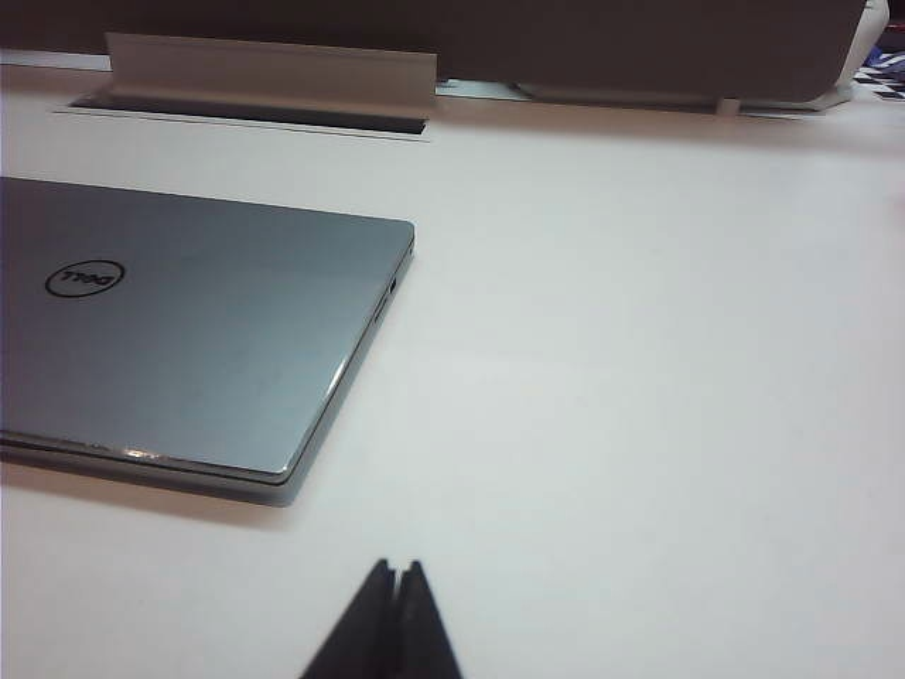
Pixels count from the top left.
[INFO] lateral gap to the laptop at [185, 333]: 0.133 m left
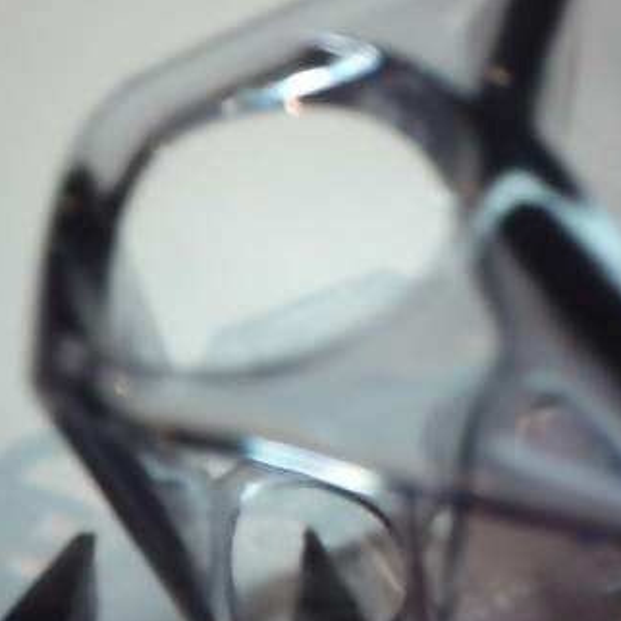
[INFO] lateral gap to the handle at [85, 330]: 0.026 m left
